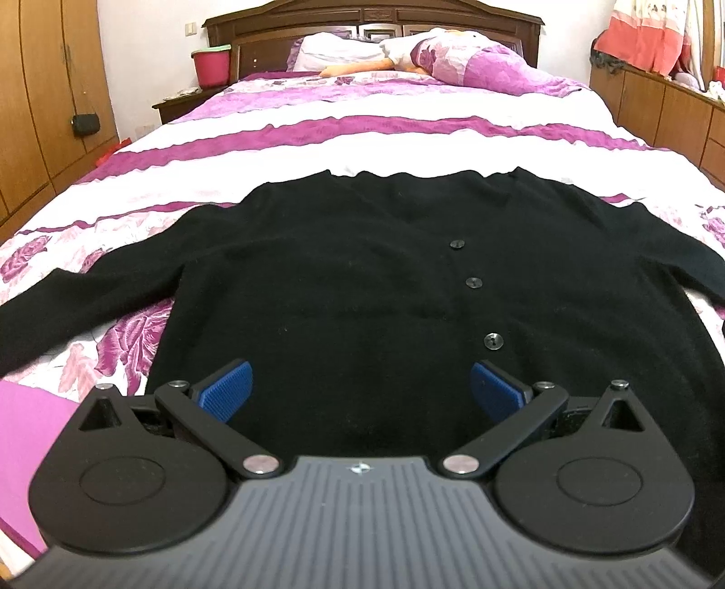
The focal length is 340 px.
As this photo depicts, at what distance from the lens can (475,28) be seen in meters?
1.56

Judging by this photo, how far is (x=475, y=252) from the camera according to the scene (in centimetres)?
26.5

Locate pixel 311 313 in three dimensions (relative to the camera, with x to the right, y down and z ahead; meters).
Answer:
(-0.033, 0.020, 0.222)

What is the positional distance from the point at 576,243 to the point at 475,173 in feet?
0.49

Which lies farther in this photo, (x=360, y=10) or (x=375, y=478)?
(x=360, y=10)

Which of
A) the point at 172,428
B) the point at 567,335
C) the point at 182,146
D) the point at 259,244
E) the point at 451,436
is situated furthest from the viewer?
the point at 182,146

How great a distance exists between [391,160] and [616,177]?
0.34 m

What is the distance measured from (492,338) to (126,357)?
24.4 cm

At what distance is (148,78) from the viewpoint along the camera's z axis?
1.69 m

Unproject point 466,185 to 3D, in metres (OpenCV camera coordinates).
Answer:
(0.118, -0.111, 0.358)

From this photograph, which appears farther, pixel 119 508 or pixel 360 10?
pixel 360 10

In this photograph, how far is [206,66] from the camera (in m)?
1.53

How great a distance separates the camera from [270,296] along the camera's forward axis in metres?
0.23

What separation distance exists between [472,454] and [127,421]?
8.2 centimetres

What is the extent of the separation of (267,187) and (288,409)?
0.27 m

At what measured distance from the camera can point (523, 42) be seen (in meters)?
1.58

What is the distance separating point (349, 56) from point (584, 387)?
1.86 m

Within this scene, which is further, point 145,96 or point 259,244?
point 145,96

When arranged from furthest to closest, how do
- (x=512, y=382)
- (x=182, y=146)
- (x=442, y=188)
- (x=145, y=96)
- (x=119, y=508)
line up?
(x=145, y=96), (x=182, y=146), (x=442, y=188), (x=512, y=382), (x=119, y=508)

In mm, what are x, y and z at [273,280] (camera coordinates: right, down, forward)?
(-66, -2, 246)

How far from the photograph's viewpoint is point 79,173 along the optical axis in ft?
5.09

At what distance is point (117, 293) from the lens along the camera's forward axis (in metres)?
0.21

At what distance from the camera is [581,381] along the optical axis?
164mm
